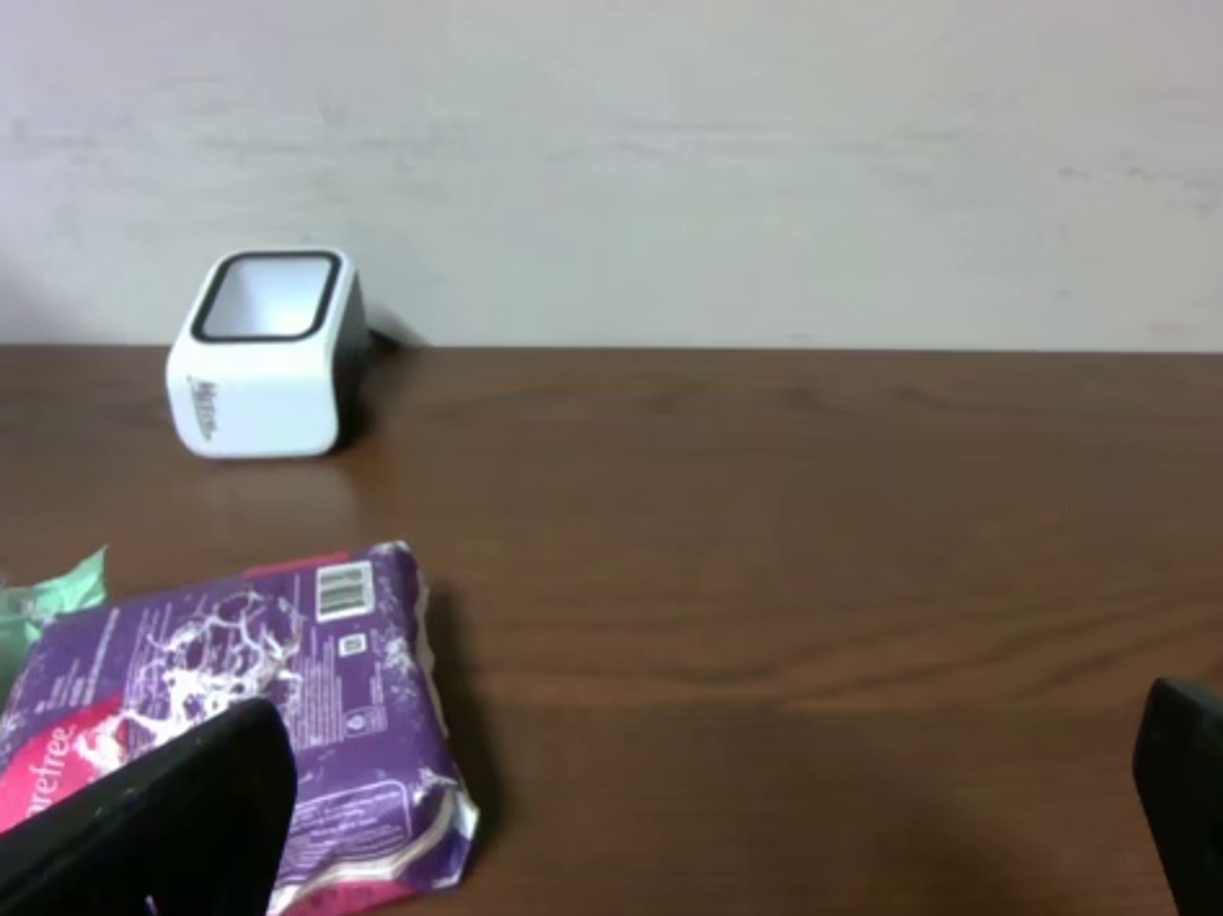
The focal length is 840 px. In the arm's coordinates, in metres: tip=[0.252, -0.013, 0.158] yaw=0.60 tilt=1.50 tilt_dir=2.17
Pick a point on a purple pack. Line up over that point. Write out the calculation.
Purple pack: at (301, 632)
Going straight down, the gripper lands: below the image
Offset right in the image ~ -0.128 m
Offset up in the image ~ 0.139 m
Image right, in the arm's axes = (cos(yaw), sin(yaw)) = (cos(0.60), sin(0.60)) = (0.825, 0.565)
Image up, in the arm's axes = (-sin(yaw), cos(yaw)) = (-0.565, 0.825)
Move = offset right * image right + offset up * image up = -0.128 * (0.825, 0.565) + 0.139 * (-0.565, 0.825) = (-0.184, 0.042) m
Target = tip + move = (0.252, -0.013) + (-0.184, 0.042) = (0.068, 0.029) m
Distance to move = sqrt((-0.184)**2 + 0.042**2) = 0.189 m
Lined up before the move (within 0.02 m)? 0.189 >= 0.02, so no
